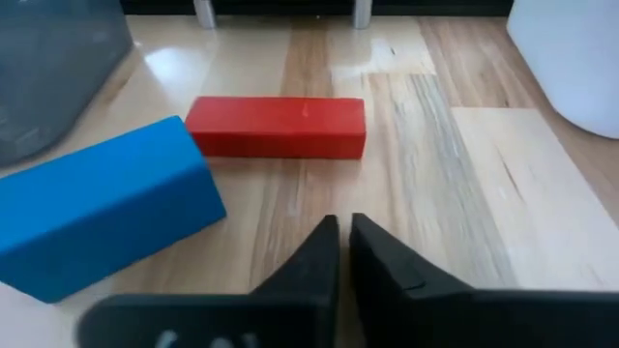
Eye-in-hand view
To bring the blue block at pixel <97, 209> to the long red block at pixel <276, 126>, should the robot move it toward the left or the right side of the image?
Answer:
right
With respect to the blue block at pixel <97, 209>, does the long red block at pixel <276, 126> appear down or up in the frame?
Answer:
up
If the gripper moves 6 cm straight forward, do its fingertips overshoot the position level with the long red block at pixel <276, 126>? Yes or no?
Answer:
Yes
